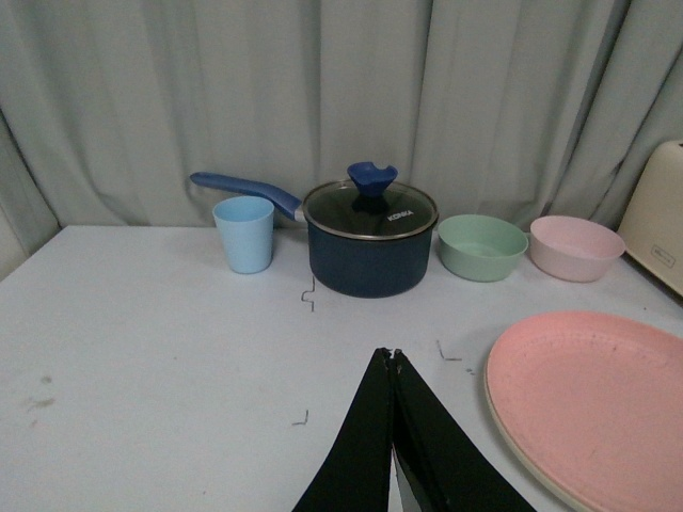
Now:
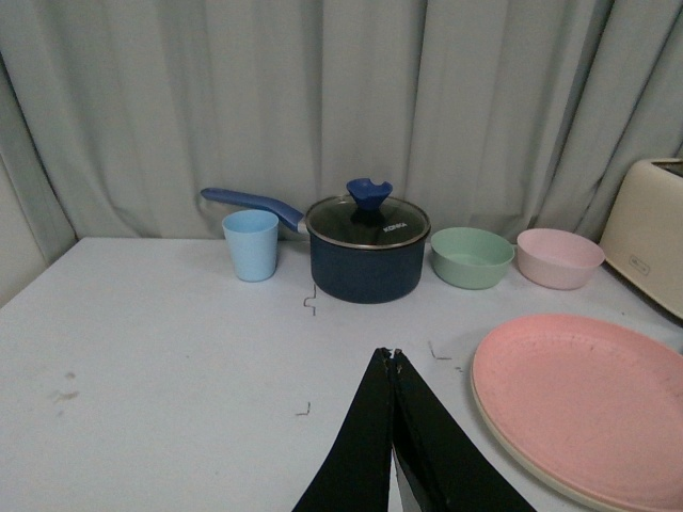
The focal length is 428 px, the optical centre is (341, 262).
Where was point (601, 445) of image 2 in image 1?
[630, 460]
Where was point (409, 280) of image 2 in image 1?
[414, 272]
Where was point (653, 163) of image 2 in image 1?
[680, 145]
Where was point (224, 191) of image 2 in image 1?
[215, 176]
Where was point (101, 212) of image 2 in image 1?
[85, 199]
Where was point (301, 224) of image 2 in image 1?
[298, 212]
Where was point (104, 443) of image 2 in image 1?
[80, 457]
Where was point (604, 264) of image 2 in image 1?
[624, 254]
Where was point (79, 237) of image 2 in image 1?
[62, 225]
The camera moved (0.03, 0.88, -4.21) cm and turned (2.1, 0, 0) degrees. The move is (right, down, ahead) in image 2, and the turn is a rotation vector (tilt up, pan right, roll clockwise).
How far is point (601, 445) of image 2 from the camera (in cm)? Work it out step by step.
Same point in image 1: (630, 460)
Lens distortion: small
With the camera's turn undone = (630, 460) rotated by (-2.1, 0, 0) degrees = (635, 479)
Shift in x = 635 - 601 = 34 px
Pixels from centre = 635 - 341 = 294 px
Depth = (focal length * move right - pixels from centre * move ahead) / shift = (428 * 0.03 - 294 * (-4.21)) / 34 = (12.84 - (-1237.74)) / 34 = 1250.58 / 34 = 36.8 cm
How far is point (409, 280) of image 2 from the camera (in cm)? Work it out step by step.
Same point in image 1: (414, 272)
Lens distortion: small
With the camera's turn undone = (414, 272) rotated by (-2.1, 0, 0) degrees = (414, 288)
Shift in y = 288 - 280 = 8 px, too small to triangulate
Depth ≈ 56.8 cm
